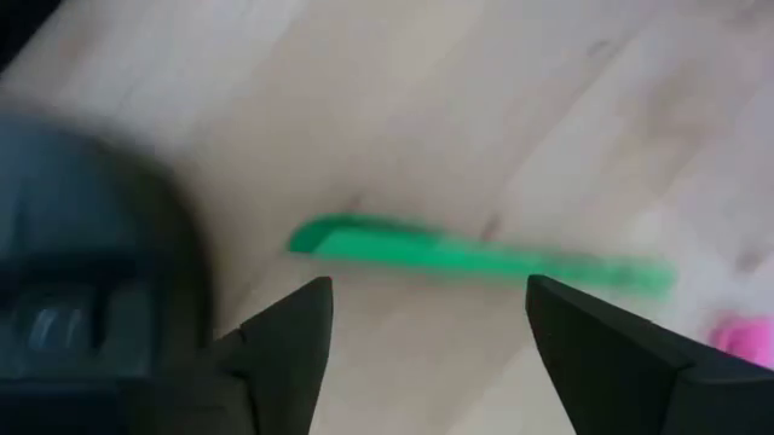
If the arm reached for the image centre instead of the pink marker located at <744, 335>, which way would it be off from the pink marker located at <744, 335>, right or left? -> left
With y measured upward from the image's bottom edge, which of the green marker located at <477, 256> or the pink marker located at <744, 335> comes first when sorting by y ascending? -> the pink marker
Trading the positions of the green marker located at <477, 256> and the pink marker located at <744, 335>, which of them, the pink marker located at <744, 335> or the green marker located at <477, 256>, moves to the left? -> the pink marker
